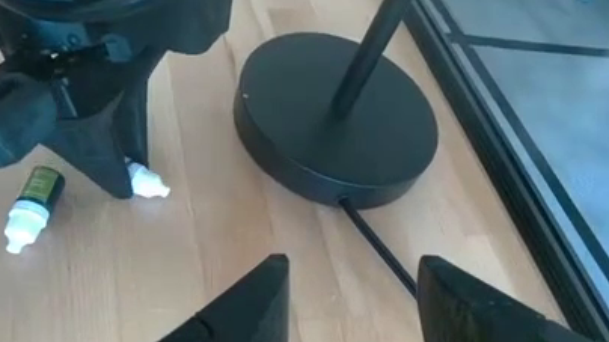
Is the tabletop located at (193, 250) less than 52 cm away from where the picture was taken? yes
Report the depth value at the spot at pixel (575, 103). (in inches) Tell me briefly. The spot at pixel (575, 103) sits 96.7 in from the camera.
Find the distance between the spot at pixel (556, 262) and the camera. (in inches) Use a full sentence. The camera sees the spot at pixel (556, 262) at a depth of 13.8 in.
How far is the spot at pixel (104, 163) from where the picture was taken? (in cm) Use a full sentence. Looking through the camera, the spot at pixel (104, 163) is about 25.3 cm away.
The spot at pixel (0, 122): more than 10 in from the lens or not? no
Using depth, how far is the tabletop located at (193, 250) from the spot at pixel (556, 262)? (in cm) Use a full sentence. The 3D distance between the tabletop located at (193, 250) and the spot at pixel (556, 262) comes to 25.8 cm.
